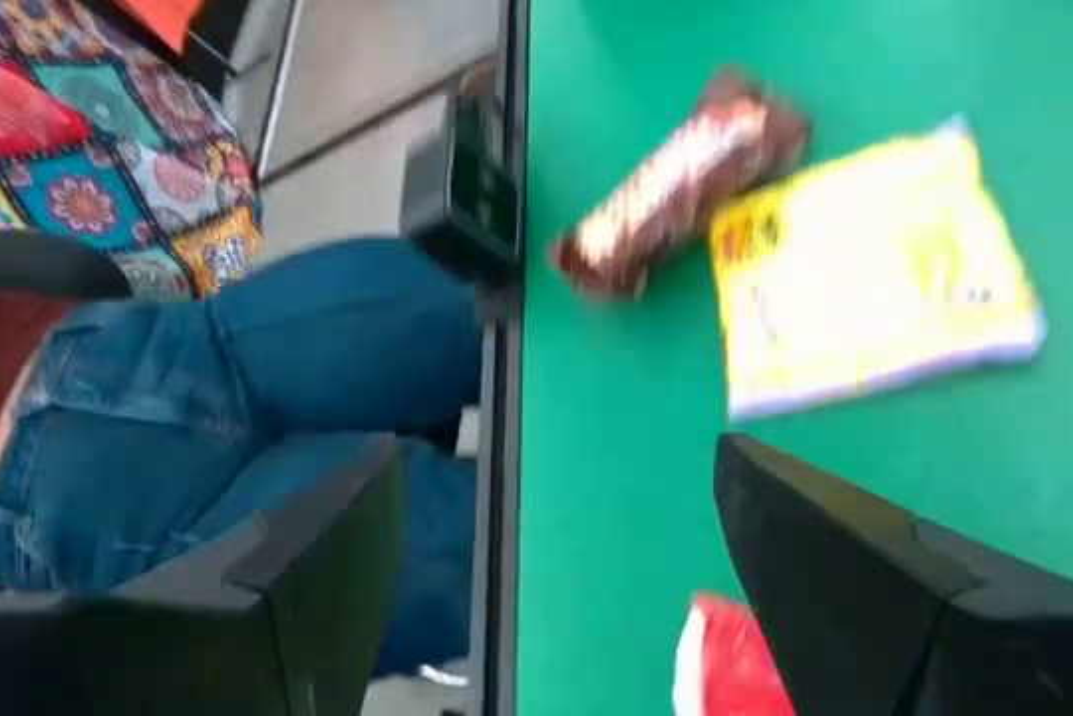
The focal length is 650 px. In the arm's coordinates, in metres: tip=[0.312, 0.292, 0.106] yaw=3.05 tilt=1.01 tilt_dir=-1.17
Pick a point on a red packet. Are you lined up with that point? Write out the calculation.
Red packet: pixel (734, 657)
Going straight down, the gripper lands at: (758, 555)
Offset right in the picture ≈ -0.011 m
Offset up in the picture ≈ -0.026 m
Picture right, in the arm's axes = (cos(yaw), sin(yaw)) = (cos(3.05), sin(3.05)) = (-0.996, 0.091)
Picture up, in the arm's axes = (-sin(yaw), cos(yaw)) = (-0.091, -0.996)
Move = offset right × picture right + offset up × picture up = -0.011 × (-0.996, 0.091) + (-0.026) × (-0.091, -0.996) = (0.013, 0.025) m
New position = tip + move = (0.312, 0.292) + (0.013, 0.025) = (0.325, 0.317) m
Distance to move = √(0.013² + 0.025²) = 0.028 m
Lined up (within 0.02 m)? 0.028 ≥ 0.02, so no
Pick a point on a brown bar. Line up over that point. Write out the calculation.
Brown bar: pixel (678, 179)
Going straight down, the gripper lands at: (758, 555)
Offset right in the picture ≈ 0.004 m
Offset up in the picture ≈ 0.115 m
Picture right, in the arm's axes = (cos(yaw), sin(yaw)) = (cos(3.05), sin(3.05)) = (-0.996, 0.091)
Picture up, in the arm's axes = (-sin(yaw), cos(yaw)) = (-0.091, -0.996)
Move = offset right × picture right + offset up × picture up = 0.004 × (-0.996, 0.091) + 0.115 × (-0.091, -0.996) = (-0.014, -0.114) m
New position = tip + move = (0.312, 0.292) + (-0.014, -0.114) = (0.298, 0.178) m
Distance to move = √((-0.014)² + (-0.114)²) = 0.115 m
Lined up to begin with (within 0.02 m)? 0.115 ≥ 0.02, so no
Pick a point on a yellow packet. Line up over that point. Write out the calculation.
Yellow packet: pixel (865, 269)
Going straight down, the gripper lands at: (758, 555)
Offset right in the picture ≈ 0.046 m
Offset up in the picture ≈ 0.076 m
Picture right, in the arm's axes = (cos(yaw), sin(yaw)) = (cos(3.05), sin(3.05)) = (-0.996, 0.091)
Picture up, in the arm's axes = (-sin(yaw), cos(yaw)) = (-0.091, -0.996)
Move = offset right × picture right + offset up × picture up = 0.046 × (-0.996, 0.091) + 0.076 × (-0.091, -0.996) = (-0.053, -0.072) m
New position = tip + move = (0.312, 0.292) + (-0.053, -0.072) = (0.259, 0.220) m
Distance to move = √((-0.053)² + (-0.072)²) = 0.089 m
Lined up to begin with (within 0.02 m)? 0.089 ≥ 0.02, so no
